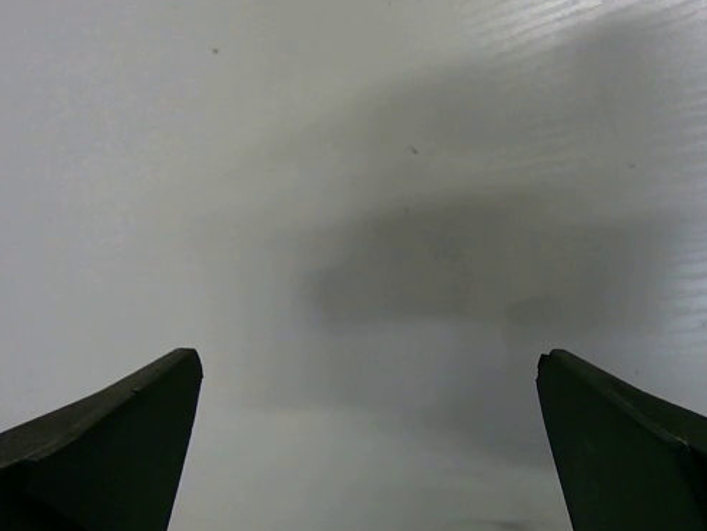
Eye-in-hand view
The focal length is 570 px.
What's the camera's distance to the surface at (x=150, y=495)?
Answer: 11.6 cm
How far is the surface at (x=145, y=179) from where the picture was taken?
Answer: 22.4 cm
Is the surface at (x=5, y=150) nearer to the point the photo was taken from than the surface at (x=618, y=306)?
Answer: No
Check whether the distance from the camera to the surface at (x=508, y=442) exceeds 30 cm.
Answer: No
How far is the surface at (x=661, y=310) from where the picture was taken?
Answer: 16.4 cm
From the camera, how far is the surface at (x=446, y=95)?
Answer: 16.9 cm
